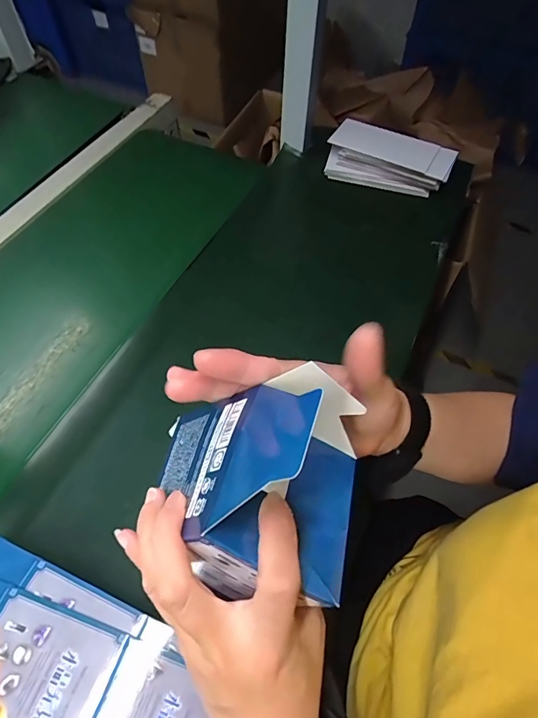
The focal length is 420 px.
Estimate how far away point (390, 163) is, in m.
0.654
